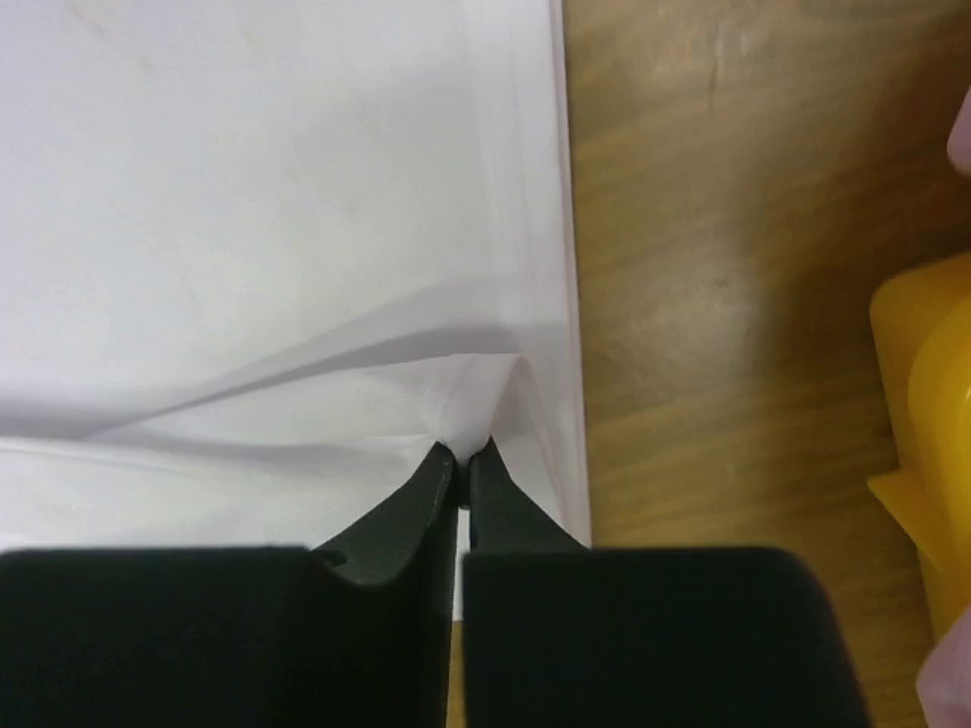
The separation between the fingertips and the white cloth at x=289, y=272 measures 6.7 cm.
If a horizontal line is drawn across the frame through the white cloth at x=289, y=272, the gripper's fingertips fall below it.
